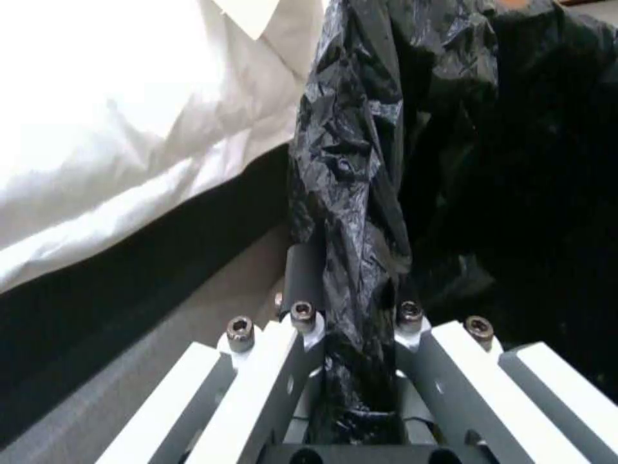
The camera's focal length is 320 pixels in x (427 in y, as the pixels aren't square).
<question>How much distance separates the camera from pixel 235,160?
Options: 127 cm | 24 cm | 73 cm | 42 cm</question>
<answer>42 cm</answer>
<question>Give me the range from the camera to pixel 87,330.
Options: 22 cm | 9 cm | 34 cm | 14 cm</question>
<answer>34 cm</answer>
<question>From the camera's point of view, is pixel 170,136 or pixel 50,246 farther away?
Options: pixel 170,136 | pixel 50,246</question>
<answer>pixel 170,136</answer>
